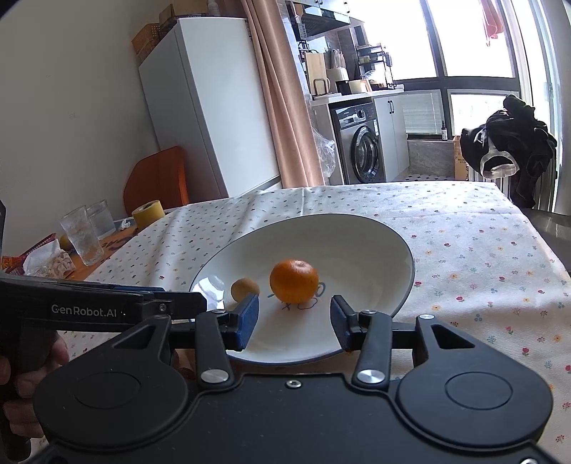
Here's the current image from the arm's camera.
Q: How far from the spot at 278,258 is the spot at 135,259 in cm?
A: about 30.7 centimetres
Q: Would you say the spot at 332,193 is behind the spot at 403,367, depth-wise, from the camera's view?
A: yes
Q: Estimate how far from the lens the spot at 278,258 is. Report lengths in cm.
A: about 30.7 centimetres
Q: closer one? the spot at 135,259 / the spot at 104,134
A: the spot at 135,259
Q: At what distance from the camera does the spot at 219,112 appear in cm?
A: about 101.1 centimetres
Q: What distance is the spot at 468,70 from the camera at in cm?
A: about 174.6 centimetres
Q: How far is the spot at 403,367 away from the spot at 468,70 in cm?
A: about 278.9 centimetres
